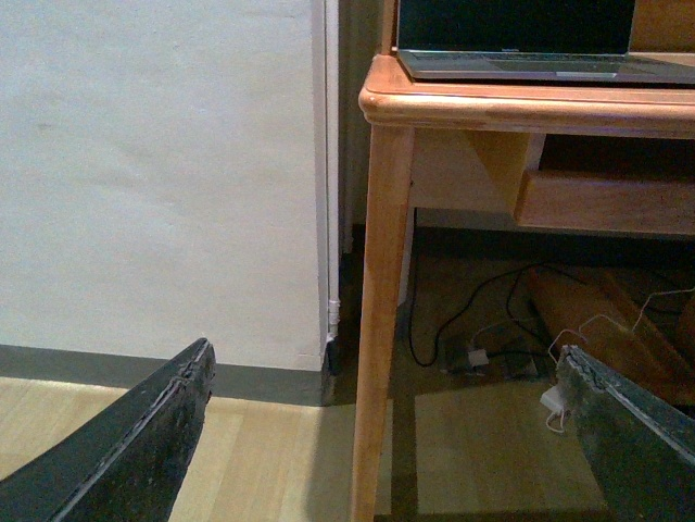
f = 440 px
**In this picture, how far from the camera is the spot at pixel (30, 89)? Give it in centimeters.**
65.4 centimeters

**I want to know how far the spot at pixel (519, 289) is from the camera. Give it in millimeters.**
1406 millimeters

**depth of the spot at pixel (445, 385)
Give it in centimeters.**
105.7 centimeters

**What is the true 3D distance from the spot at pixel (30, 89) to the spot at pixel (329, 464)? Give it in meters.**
0.834 meters

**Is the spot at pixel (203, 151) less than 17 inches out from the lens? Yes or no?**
no

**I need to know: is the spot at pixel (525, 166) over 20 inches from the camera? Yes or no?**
no

